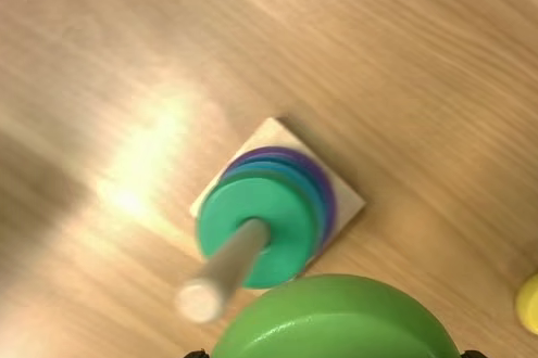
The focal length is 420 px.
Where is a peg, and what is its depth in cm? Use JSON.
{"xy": [232, 266], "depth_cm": 15.3}
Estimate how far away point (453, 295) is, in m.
0.313
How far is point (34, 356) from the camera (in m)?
0.315
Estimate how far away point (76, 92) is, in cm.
28.0
